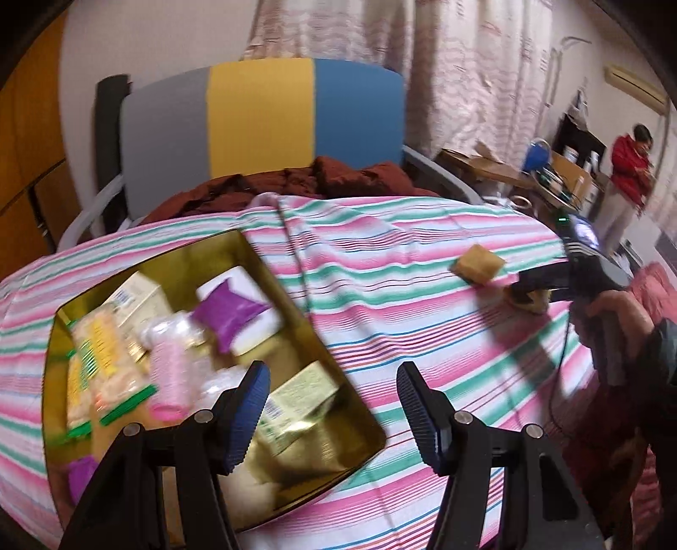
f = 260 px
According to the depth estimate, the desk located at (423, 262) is 37cm from the camera.
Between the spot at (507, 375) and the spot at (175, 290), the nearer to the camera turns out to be the spot at (507, 375).
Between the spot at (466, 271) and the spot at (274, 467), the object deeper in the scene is the spot at (466, 271).
